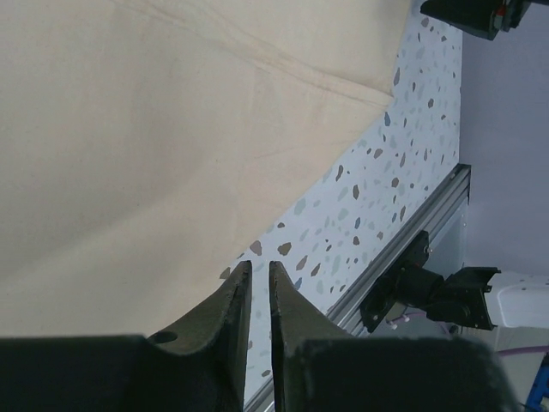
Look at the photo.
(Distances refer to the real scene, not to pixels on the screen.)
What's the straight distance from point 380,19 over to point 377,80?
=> about 64 mm
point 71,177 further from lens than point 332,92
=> no
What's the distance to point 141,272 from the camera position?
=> about 245 mm
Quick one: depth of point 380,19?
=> about 368 mm
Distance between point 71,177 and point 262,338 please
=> about 252 mm
